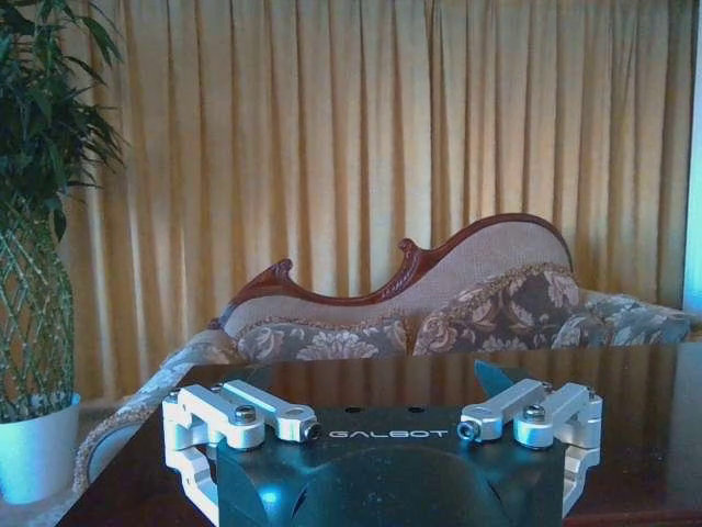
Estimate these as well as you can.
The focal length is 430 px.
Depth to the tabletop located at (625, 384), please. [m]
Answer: Roughly 0.652 meters
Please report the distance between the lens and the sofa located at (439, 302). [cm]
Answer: Roughly 191.7 centimeters
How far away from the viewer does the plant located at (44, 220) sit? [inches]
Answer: Roughly 67.7 inches
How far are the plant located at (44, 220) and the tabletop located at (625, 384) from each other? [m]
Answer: Roughly 2.003 meters
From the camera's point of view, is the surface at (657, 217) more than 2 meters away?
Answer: Yes
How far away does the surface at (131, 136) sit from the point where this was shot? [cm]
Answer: Roughly 231.0 centimeters
